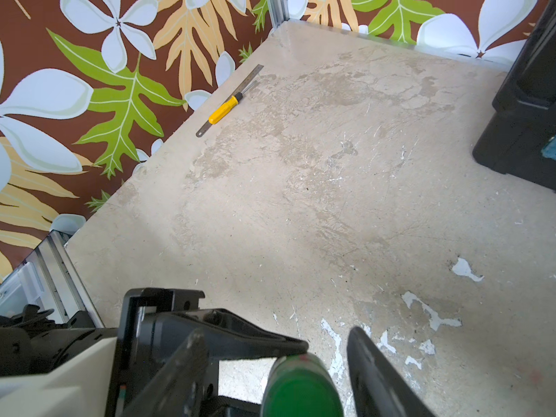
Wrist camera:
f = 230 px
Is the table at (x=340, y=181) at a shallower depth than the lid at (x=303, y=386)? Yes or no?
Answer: no
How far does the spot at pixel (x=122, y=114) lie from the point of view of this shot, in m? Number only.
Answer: 0.473
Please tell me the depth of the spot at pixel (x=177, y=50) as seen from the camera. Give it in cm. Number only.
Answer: 49.7
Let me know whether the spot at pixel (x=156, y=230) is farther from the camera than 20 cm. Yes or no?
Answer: yes
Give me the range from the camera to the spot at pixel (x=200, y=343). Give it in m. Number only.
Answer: 0.089
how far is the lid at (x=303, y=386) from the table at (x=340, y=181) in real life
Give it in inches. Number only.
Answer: 12.4
